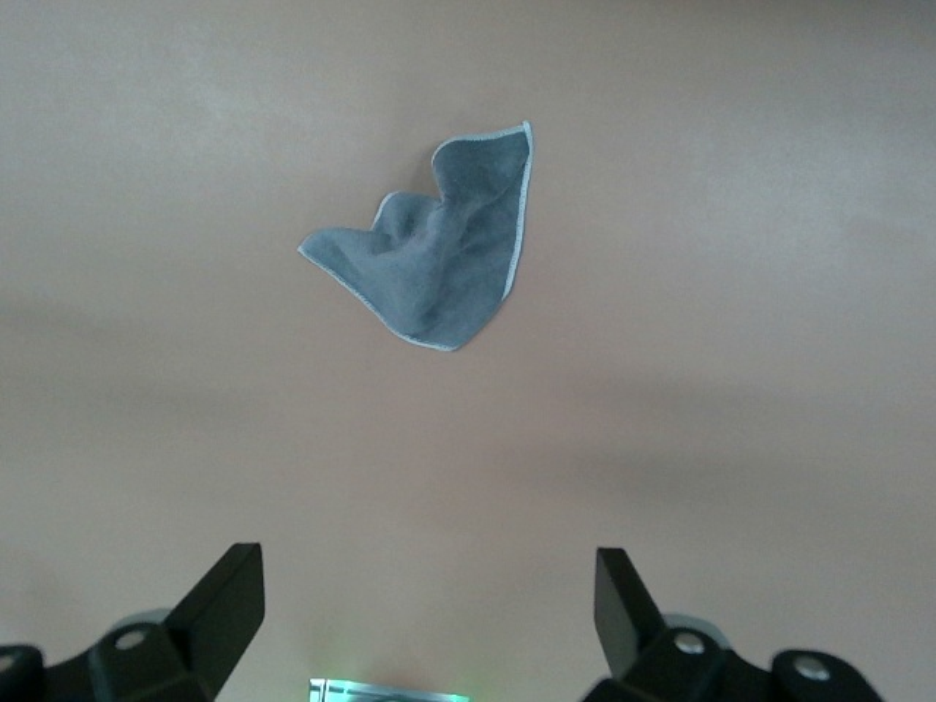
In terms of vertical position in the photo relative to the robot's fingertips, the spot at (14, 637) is further down.
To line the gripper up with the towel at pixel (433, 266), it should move 0.021 meters left and 0.097 meters up.
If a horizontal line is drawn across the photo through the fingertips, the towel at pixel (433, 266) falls above it.
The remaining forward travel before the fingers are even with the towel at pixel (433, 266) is 0.384 meters.
